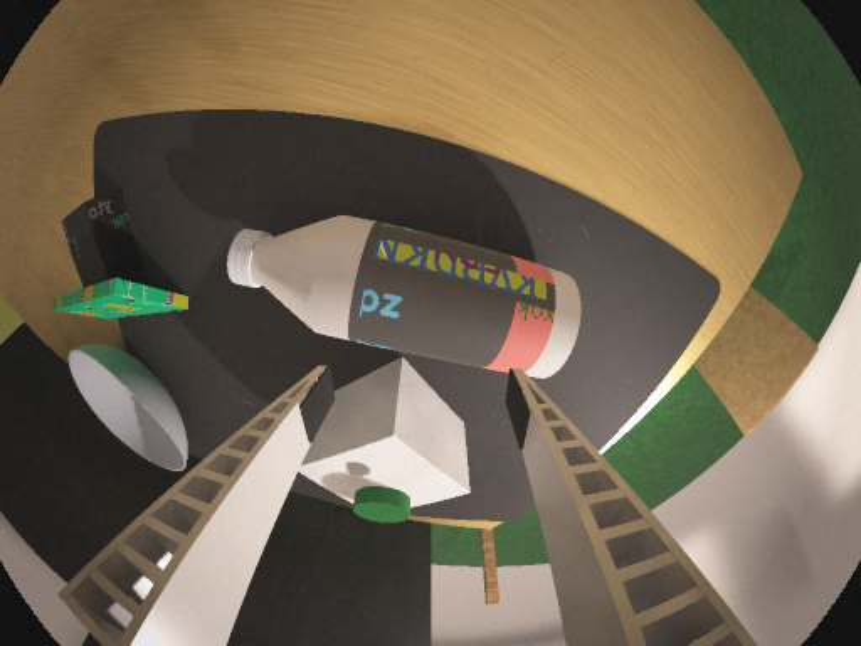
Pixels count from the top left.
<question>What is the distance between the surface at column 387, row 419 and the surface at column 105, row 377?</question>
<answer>39.0cm.</answer>
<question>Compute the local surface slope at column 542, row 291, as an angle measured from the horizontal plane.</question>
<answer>56 degrees.</answer>
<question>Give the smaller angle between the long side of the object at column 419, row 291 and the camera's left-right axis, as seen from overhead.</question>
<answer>15 degrees.</answer>
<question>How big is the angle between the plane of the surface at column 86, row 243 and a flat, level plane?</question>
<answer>1 degree.</answer>
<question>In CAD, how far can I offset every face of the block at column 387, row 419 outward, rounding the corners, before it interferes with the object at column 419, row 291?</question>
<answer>3.7cm.</answer>
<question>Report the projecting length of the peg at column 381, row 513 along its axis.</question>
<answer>1.3cm.</answer>
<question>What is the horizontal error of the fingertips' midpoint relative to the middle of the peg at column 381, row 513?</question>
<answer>15.0cm.</answer>
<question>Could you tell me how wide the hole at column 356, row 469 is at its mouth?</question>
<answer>1.9cm.</answer>
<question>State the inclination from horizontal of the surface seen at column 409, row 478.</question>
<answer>0 degrees.</answer>
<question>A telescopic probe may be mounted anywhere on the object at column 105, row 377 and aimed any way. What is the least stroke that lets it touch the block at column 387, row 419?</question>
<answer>15.0cm.</answer>
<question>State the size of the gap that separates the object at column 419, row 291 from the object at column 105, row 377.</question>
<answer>18.2cm.</answer>
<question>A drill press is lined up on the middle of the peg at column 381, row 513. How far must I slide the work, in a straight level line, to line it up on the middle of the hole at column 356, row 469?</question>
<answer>4.7cm.</answer>
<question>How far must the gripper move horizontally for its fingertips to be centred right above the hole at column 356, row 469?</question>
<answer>11.1cm.</answer>
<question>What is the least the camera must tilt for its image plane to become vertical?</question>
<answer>57 degrees.</answer>
